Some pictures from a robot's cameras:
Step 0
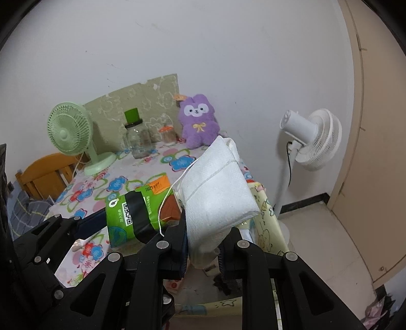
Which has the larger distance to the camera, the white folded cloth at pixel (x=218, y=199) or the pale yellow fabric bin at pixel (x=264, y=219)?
Looks like the pale yellow fabric bin.
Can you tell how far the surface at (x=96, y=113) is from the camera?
I'd say 23.2 inches.
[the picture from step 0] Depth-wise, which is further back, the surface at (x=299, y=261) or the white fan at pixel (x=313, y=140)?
the white fan at pixel (x=313, y=140)
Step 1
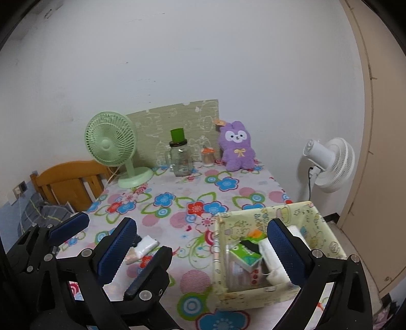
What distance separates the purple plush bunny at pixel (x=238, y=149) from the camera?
I'd estimate 24.1 inches.
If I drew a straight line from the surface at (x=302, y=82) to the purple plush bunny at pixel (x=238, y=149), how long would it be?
I get 20.4 inches.
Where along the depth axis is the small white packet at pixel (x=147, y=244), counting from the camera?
Around 12.3 inches.
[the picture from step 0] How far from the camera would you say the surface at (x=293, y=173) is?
35.5 inches.
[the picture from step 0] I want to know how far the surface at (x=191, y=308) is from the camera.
The surface at (x=191, y=308) sits about 3.3 inches away.
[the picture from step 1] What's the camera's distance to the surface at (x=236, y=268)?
About 8.8 inches.
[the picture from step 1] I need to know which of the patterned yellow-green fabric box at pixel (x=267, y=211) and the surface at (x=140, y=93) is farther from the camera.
The surface at (x=140, y=93) is the more distant one.
